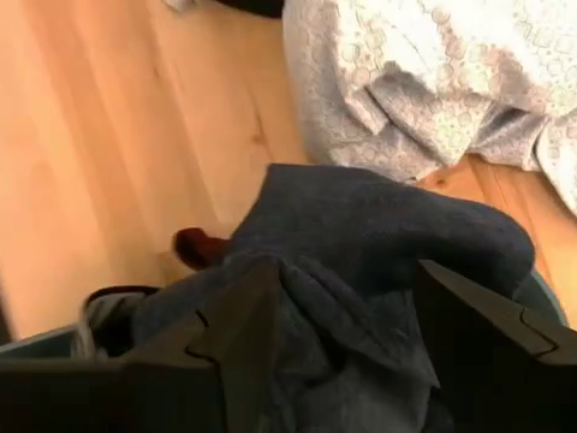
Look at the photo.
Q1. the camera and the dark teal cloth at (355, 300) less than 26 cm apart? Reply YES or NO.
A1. YES

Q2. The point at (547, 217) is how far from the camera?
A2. approx. 24.1 cm

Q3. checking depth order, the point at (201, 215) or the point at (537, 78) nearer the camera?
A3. the point at (537, 78)

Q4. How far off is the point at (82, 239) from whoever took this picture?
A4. approx. 24.9 cm

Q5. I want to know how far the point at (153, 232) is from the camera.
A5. approx. 24.8 cm

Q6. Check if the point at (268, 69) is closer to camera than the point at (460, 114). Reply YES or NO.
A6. NO

